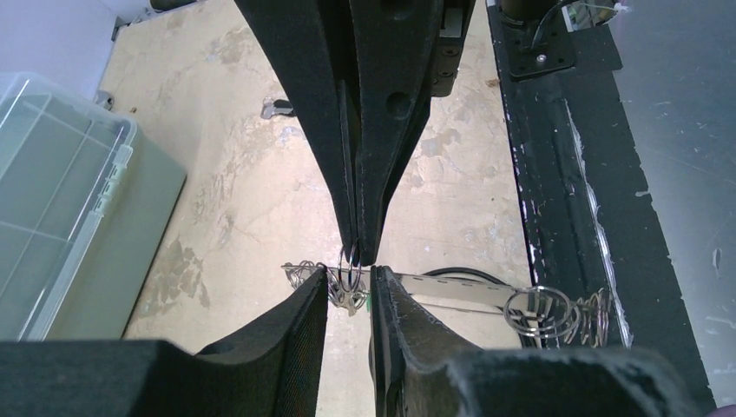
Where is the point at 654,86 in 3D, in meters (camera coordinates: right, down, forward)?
(0.286, -0.127, 0.375)

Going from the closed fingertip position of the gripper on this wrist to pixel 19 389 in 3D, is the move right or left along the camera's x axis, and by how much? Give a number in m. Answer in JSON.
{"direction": "left", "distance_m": 0.022}

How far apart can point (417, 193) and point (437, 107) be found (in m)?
0.116

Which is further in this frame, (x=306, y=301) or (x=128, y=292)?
(x=128, y=292)

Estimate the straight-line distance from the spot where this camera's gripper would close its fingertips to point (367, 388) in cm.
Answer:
25.6

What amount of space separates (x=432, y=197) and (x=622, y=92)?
0.224m

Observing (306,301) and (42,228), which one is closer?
(306,301)

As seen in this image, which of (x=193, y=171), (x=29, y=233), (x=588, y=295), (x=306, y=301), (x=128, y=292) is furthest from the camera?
(x=193, y=171)

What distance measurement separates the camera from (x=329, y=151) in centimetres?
12.8

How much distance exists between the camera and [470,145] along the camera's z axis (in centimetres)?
42.2

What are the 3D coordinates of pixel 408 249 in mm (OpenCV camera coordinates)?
(37, 40, 398)

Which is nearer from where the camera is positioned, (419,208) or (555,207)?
(555,207)

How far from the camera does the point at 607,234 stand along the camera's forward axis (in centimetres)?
33.9

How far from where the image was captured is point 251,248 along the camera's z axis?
1.505ft

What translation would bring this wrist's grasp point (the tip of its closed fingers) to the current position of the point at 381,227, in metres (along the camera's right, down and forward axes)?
(0.011, -0.018, 0.007)

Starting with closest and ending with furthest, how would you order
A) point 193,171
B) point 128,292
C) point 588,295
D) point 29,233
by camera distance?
point 588,295, point 29,233, point 128,292, point 193,171

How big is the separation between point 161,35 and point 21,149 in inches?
18.02

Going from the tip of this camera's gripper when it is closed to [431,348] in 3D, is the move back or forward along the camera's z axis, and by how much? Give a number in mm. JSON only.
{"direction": "back", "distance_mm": 71}

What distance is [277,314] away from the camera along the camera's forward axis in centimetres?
9.8

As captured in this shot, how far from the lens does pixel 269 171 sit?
0.496m

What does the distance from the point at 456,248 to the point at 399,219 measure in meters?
0.070

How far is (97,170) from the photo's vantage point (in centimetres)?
40.9

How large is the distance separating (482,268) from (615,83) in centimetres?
24.3

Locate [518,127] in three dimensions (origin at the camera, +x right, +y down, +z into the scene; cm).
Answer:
(16.0, -9.3, 41.0)

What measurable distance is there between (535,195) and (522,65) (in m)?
0.163

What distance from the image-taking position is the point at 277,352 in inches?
2.88

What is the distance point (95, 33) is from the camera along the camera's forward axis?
29.39 inches
